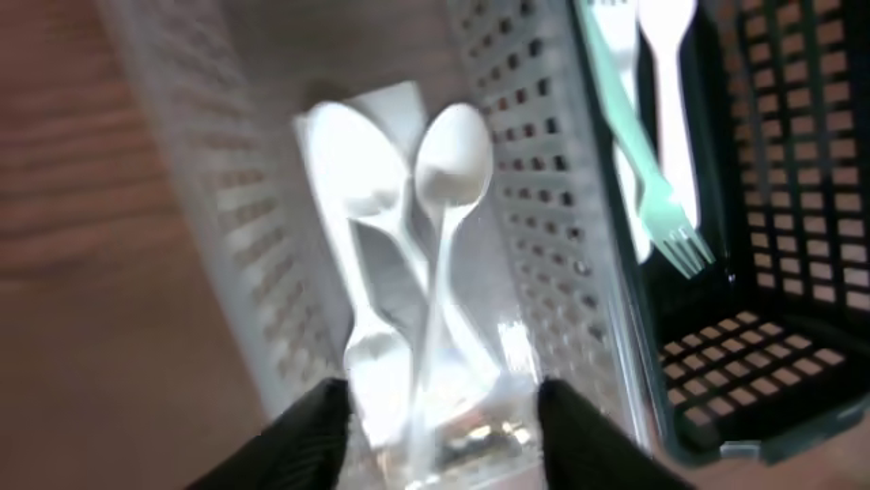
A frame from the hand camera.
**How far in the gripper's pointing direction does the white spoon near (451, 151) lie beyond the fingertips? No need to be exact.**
The approach-axis offset between the TCP and the white spoon near (451, 151) is 14 centimeters.

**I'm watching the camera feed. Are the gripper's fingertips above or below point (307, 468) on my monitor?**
In the shot, the gripper's fingertips are above point (307, 468).

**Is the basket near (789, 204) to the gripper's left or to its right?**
To center on the basket near (789, 204), the arm must translate right.

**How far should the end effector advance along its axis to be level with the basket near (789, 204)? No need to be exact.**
Along where the gripper points, the separation between its tips and the basket near (789, 204) is 14 centimeters.

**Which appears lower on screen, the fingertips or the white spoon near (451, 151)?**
In the image, the fingertips appear lower than the white spoon near (451, 151).

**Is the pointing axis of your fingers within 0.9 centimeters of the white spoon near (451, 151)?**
no

